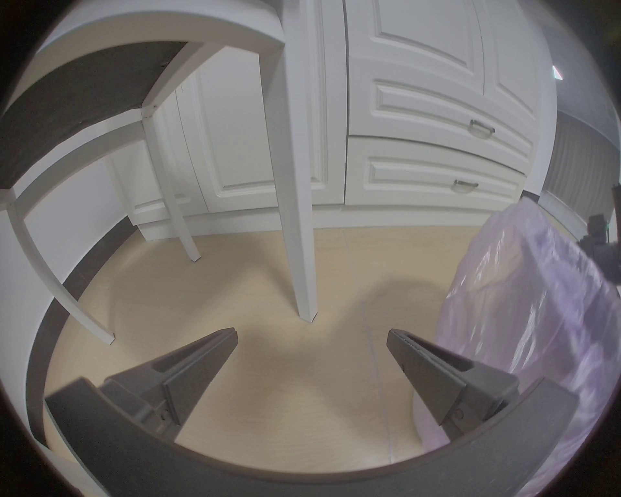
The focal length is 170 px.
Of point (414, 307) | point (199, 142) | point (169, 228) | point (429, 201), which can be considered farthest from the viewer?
point (169, 228)

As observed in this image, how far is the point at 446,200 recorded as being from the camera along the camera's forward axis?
43.3 cm

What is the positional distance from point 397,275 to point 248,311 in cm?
32.7

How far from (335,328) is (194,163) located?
0.515 meters

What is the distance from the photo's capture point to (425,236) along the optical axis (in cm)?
46.2

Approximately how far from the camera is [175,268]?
402 mm

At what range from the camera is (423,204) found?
0.448m

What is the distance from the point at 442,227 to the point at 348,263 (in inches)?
15.96

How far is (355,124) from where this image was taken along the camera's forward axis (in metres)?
0.317

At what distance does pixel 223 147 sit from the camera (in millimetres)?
343

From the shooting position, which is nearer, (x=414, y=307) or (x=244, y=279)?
(x=414, y=307)

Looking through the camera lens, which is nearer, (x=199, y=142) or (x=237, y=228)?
(x=199, y=142)

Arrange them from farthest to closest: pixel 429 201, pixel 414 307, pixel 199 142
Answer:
pixel 429 201, pixel 199 142, pixel 414 307

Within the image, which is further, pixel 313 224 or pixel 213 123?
pixel 313 224

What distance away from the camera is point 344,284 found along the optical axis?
0.344 m

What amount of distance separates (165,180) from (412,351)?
18.80 inches

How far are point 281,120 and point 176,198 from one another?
509mm

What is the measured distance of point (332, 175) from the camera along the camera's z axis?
1.317 ft

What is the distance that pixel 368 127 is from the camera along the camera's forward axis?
319mm

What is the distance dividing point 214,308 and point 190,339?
80 mm

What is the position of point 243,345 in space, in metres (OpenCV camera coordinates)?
(-0.114, 0.163, 0.250)

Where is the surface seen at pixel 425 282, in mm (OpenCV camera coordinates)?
(260, 76, 331)

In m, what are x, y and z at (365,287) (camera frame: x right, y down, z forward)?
(0.115, 0.080, 0.336)
